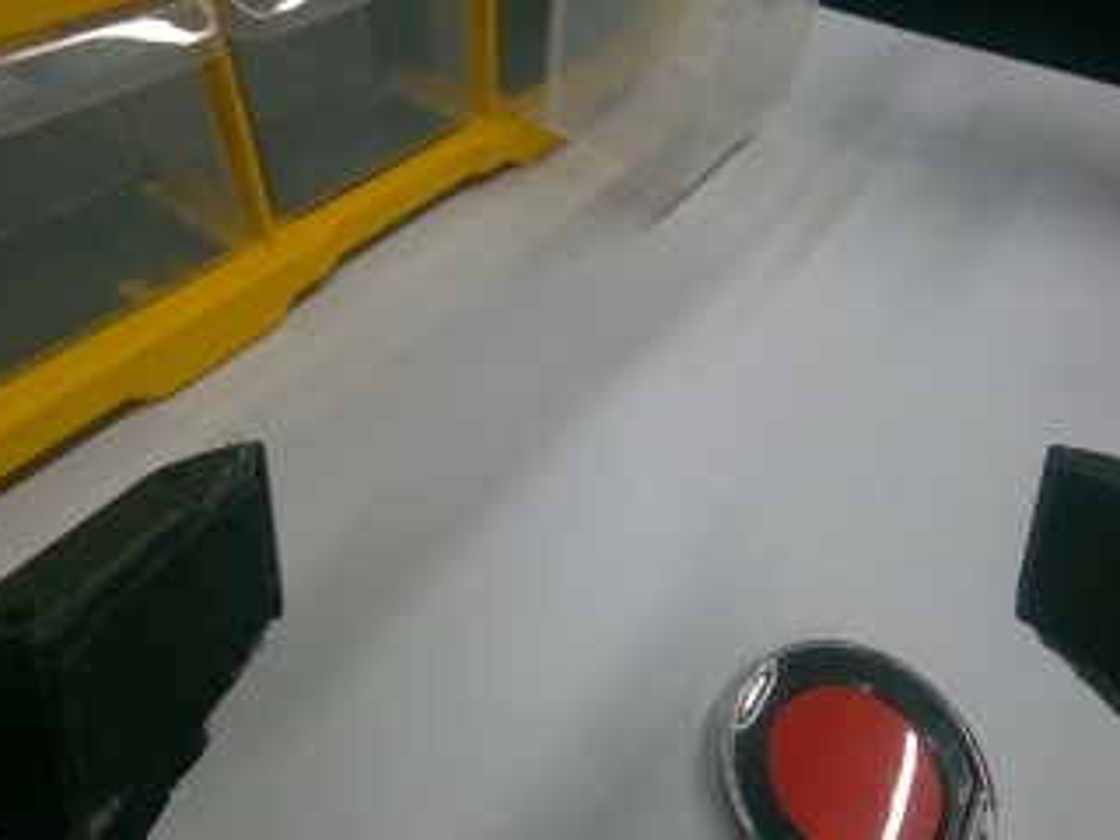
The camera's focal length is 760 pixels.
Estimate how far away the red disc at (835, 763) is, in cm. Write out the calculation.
Actual size ≈ 4.0 cm
Opposite edges: (768, 763), (932, 763)
Apparent size = 932 - 768 = 164 px
Distance from the camera = focal length × actual size / apparent size = 760 × 4.0 / 164 = 18.5 cm
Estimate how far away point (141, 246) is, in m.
0.228
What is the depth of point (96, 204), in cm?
21.2
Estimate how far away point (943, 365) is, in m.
0.286
